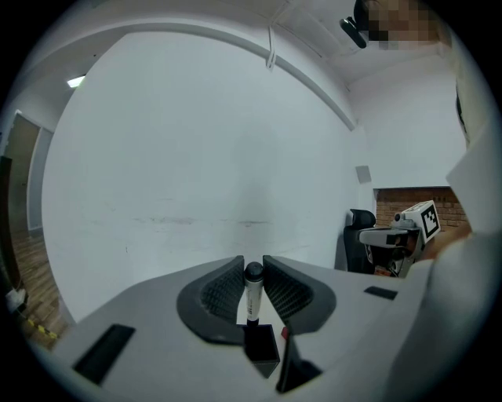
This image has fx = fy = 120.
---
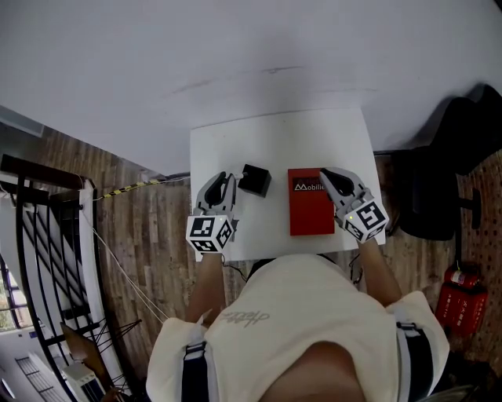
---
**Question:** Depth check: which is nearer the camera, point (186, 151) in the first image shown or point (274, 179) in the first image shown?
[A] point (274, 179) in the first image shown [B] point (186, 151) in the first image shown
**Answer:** [B] point (186, 151) in the first image shown

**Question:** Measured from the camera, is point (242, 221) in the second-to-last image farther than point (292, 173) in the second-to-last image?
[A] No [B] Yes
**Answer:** [A] No

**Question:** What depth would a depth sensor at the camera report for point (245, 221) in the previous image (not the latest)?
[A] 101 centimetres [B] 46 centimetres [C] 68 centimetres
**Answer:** [B] 46 centimetres

